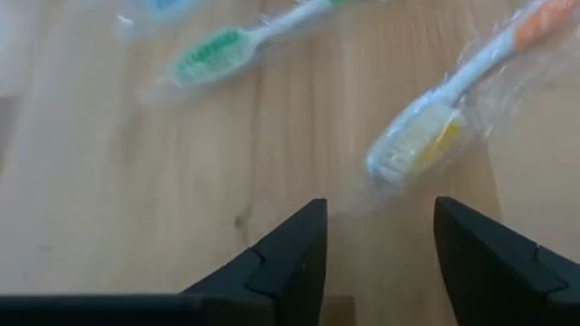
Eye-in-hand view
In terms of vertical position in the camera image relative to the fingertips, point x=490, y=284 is further down.
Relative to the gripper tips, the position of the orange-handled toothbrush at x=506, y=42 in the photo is higher.
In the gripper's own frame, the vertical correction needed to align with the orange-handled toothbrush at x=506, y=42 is 0.042 m up.
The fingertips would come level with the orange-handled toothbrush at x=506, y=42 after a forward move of 0.044 m.
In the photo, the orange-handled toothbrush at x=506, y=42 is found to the right of the gripper.
